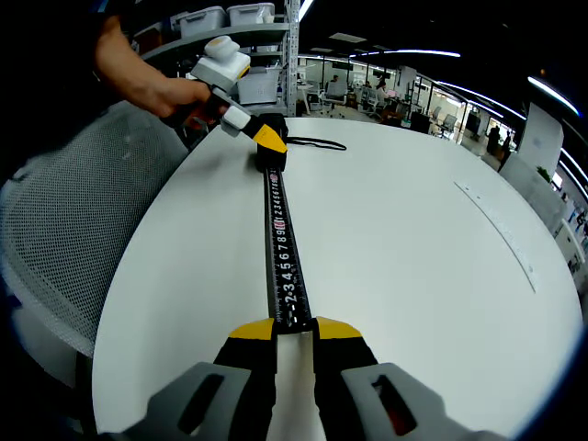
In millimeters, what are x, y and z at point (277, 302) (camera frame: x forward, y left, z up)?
(126, 14, -52)

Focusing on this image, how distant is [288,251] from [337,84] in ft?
16.040

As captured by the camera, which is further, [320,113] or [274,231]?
[320,113]

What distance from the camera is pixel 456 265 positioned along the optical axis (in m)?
0.163

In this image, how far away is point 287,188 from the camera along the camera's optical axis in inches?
10.04

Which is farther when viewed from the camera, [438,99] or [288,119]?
[438,99]

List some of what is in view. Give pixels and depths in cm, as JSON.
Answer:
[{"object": "blade", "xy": [280, 249], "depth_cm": 16.6}]

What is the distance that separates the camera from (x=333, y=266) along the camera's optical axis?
6.58 inches

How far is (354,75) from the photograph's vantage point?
4376 mm

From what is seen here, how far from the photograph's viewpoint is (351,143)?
1.337ft

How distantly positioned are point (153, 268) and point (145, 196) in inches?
7.32

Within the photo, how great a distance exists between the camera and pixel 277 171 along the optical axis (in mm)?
272

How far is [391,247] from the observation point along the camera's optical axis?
0.184m

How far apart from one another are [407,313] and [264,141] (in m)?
0.260

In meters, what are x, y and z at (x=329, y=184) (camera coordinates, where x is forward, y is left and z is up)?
(0.268, -0.046, 0.061)

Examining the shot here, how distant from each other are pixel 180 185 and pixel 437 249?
1.223 feet

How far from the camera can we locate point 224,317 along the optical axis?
129mm

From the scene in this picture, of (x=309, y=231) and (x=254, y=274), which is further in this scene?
(x=309, y=231)
